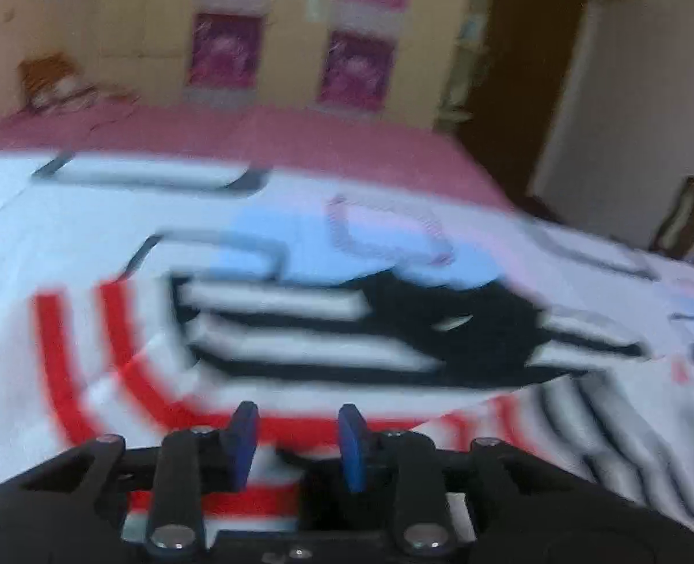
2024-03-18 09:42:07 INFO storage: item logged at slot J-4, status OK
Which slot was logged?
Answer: Slot J-4
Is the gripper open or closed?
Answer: The gripper is open.
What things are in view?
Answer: Striped clothing, patterned bedding, pink panels, a brown door, a gripper
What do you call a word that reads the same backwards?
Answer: A palindrome
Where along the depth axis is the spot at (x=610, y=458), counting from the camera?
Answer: ~201 millimetres
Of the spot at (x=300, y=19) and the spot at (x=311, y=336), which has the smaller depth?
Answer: The spot at (x=311, y=336)
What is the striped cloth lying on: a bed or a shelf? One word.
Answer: Bed
